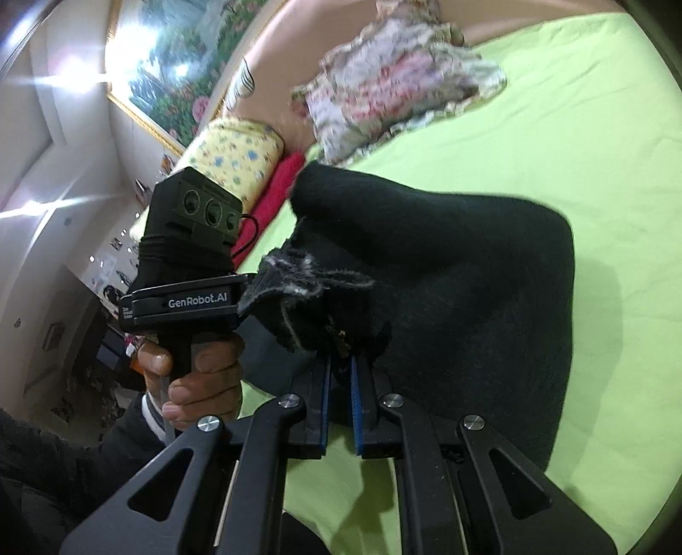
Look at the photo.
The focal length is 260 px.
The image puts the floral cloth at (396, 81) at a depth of 13.4 inches.
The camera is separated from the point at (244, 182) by 26.2 inches.
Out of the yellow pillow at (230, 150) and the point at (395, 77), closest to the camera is the point at (395, 77).
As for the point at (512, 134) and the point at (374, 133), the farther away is the point at (374, 133).
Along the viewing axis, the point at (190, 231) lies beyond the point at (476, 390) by 1.1 inches.
